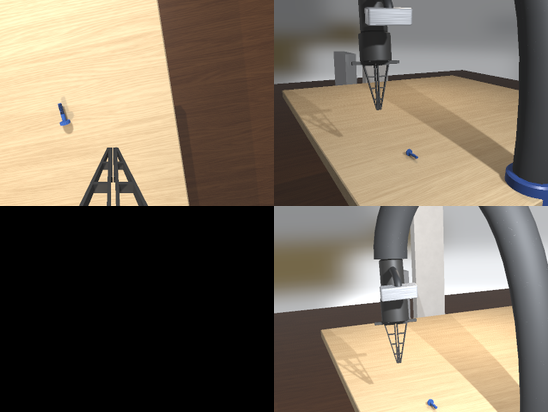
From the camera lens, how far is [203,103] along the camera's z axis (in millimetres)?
987

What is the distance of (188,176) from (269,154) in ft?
1.338

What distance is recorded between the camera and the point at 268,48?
3.190ft

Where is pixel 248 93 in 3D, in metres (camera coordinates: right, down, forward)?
(0.519, -0.048, 1.004)

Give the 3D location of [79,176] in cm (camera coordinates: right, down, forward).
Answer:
(-8.5, 10.7, 27.2)

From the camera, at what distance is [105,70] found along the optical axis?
248 mm

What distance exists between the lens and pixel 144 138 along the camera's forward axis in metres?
0.272

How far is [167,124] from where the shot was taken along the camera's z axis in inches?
10.74

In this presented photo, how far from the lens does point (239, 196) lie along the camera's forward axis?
43.55 inches

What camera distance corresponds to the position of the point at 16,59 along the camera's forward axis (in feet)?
0.754

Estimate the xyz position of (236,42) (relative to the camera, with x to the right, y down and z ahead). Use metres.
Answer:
(0.445, -0.283, 0.948)

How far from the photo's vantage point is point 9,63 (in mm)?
230

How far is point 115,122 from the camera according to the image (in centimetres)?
26.3
